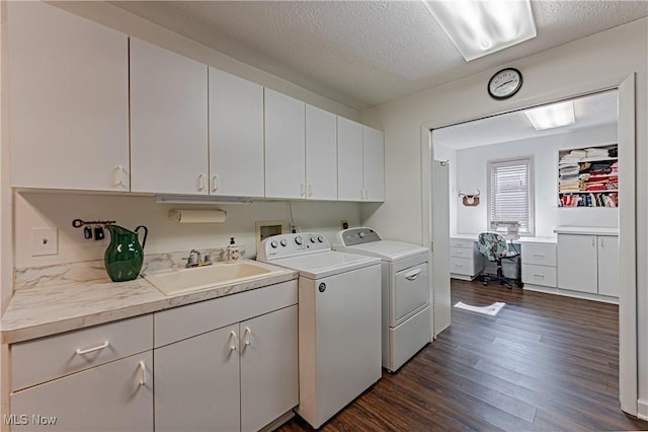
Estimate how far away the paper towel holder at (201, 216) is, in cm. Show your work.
Edge pixels: (169, 216), (226, 216)
True span ≈ 38.4 cm
Span in pixels = 226 - 169 = 57 px
Focal length ≈ 270 px
Distance = focal length · true span / span in pixels = 270 · 38.4 / 57 = 181.9 cm
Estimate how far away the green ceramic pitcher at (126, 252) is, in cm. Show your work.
Edge pixels: (115, 223), (115, 282)
True span ≈ 31.3 cm
Span in pixels = 282 - 223 = 59 px
Distance = focal length · true span / span in pixels = 270 · 31.3 / 59 = 143.2 cm
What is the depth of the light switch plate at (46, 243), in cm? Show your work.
Edge pixels: (44, 228), (44, 255)
True span ≈ 14.0 cm
Span in pixels = 255 - 228 = 27 px
Distance = focal length · true span / span in pixels = 270 · 14.0 / 27 = 140.0 cm
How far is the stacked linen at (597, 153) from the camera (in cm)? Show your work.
Edge pixels: (585, 153), (608, 153)
True span ≈ 34.5 cm
Span in pixels = 608 - 585 = 23 px
Distance = focal length · true span / span in pixels = 270 · 34.5 / 23 = 405.0 cm
